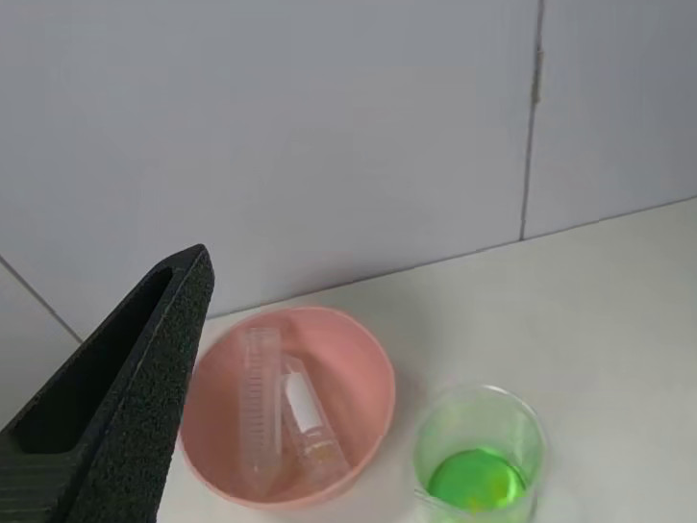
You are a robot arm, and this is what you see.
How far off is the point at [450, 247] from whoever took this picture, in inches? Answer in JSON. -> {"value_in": 21.8}
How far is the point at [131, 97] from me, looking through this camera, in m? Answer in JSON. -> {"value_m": 0.385}
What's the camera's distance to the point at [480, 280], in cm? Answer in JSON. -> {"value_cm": 54.8}
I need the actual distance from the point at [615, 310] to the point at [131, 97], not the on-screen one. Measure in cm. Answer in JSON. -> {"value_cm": 39.9}
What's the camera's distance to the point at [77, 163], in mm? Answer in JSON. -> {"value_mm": 414}
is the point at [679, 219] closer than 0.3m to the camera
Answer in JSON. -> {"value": false}
